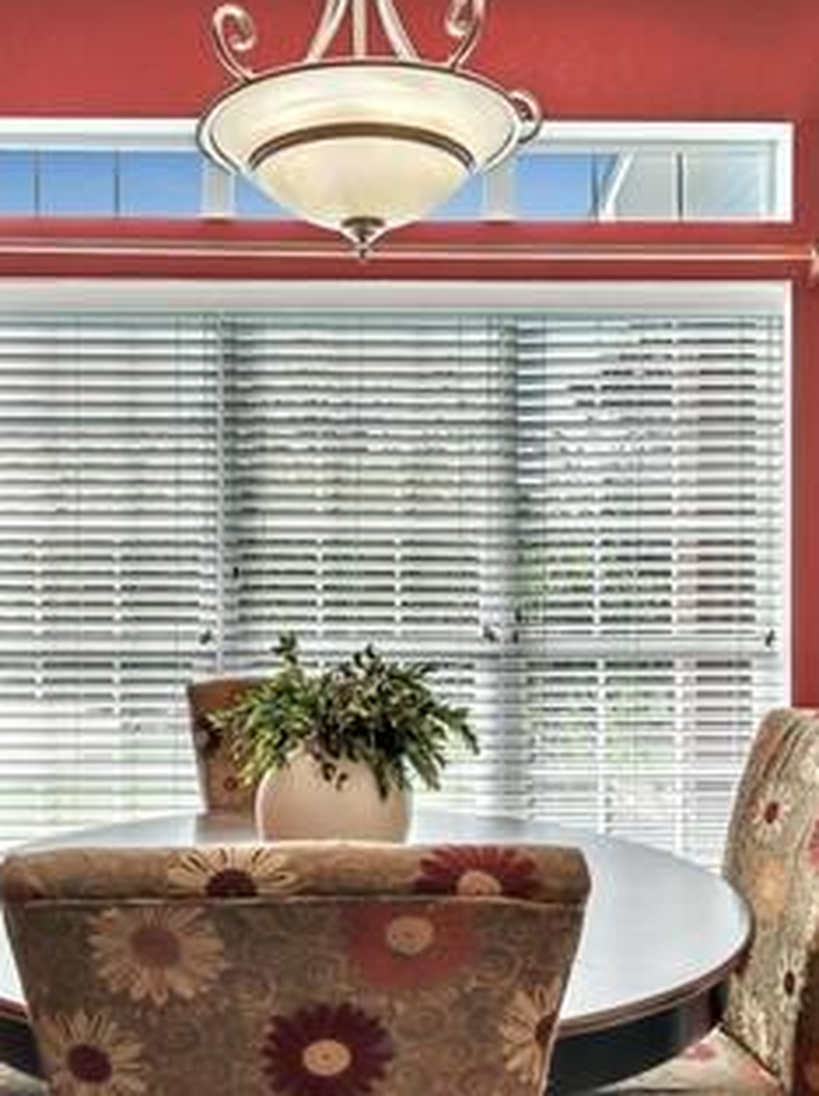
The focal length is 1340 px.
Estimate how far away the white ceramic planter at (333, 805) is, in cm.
183.9
